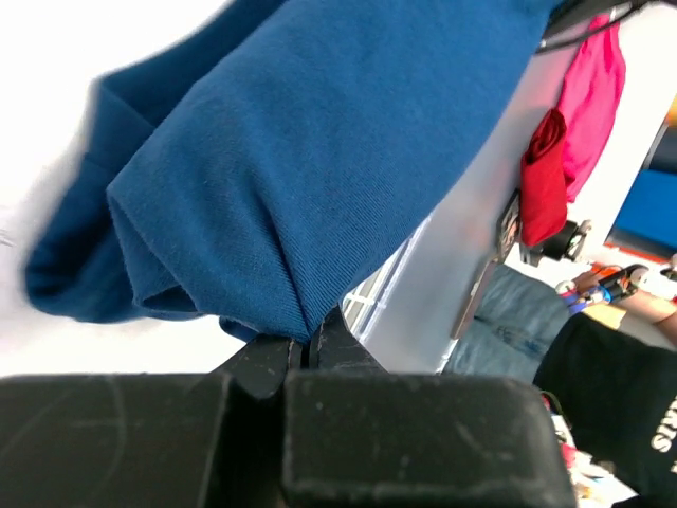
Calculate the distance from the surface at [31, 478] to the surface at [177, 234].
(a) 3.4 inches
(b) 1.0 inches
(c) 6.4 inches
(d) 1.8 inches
a
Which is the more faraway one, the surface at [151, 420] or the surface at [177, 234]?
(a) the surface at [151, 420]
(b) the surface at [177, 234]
b
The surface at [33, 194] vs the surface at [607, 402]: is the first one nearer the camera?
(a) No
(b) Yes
b
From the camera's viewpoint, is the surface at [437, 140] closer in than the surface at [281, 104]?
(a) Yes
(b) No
b
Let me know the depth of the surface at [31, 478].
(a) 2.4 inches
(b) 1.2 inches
b
